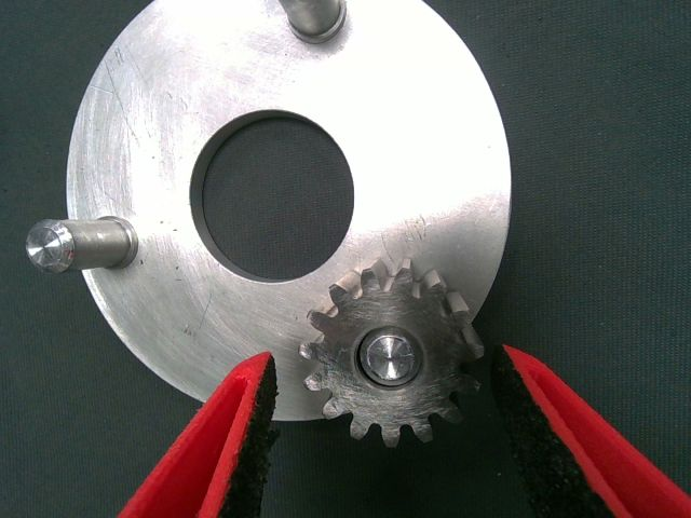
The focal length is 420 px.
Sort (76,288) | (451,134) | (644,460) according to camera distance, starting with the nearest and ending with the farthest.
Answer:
(644,460), (451,134), (76,288)

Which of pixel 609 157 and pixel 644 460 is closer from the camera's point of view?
pixel 644 460

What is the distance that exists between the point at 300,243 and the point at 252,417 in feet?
0.207

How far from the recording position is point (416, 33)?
4.39 inches

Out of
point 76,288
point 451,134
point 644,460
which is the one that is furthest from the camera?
point 76,288

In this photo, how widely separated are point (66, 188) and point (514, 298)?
0.465 ft

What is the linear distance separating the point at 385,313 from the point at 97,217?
0.097 m

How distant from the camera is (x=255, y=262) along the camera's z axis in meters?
0.130

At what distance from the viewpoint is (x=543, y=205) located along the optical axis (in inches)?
4.59

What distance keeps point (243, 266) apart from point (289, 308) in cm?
2.1

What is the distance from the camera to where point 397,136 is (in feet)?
0.376

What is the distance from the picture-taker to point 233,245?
13.0 centimetres

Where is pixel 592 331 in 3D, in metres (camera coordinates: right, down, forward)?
(0.070, 0.019, 0.118)

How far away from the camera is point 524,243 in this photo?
0.118 m

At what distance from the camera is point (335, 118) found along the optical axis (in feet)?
0.383

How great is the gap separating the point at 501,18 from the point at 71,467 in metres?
0.204

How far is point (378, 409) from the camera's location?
0.093 meters

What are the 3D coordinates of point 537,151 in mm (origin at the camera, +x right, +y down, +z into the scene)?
(53, -32, 116)

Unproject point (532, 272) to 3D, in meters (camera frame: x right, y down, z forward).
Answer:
(0.053, 0.002, 0.119)

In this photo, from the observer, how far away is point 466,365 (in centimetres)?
12.4

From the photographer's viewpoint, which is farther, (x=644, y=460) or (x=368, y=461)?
(x=368, y=461)

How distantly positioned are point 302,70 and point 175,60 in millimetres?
39
